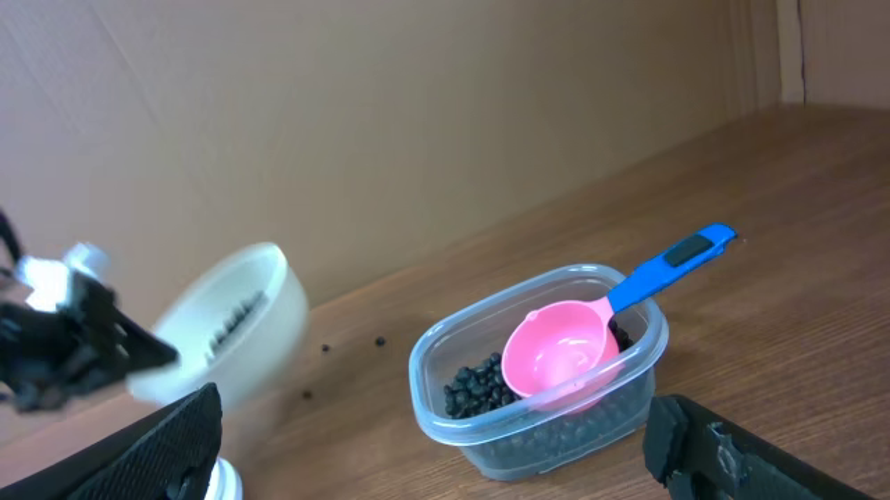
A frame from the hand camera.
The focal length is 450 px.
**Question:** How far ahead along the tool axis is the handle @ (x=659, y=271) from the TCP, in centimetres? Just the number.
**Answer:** 15.9

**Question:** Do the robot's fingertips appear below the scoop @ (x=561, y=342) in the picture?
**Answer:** yes

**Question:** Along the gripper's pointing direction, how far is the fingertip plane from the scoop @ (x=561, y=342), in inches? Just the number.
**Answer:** 7.0

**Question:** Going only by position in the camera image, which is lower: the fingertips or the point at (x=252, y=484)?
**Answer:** the point at (x=252, y=484)

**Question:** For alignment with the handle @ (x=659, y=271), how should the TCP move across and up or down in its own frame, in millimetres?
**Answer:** 125 right and 48 down

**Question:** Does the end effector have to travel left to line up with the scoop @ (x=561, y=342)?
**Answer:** no

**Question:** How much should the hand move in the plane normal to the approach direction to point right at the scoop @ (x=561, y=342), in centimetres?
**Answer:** 7.9 right and 11.0 down

